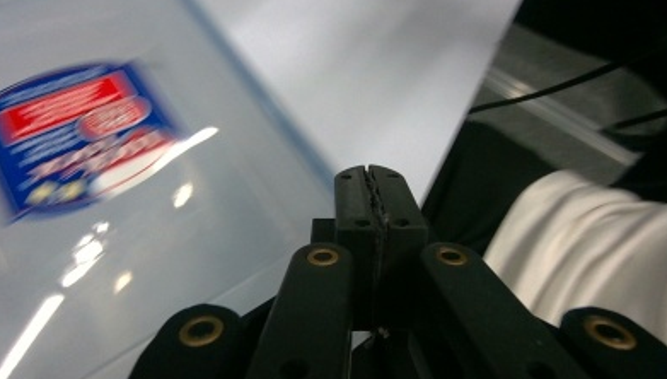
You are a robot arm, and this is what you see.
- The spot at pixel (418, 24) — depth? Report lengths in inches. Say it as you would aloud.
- eleven inches
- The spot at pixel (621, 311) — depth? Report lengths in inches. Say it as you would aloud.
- eight inches
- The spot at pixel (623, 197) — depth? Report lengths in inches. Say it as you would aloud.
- ten inches
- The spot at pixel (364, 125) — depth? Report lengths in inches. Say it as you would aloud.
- nine inches
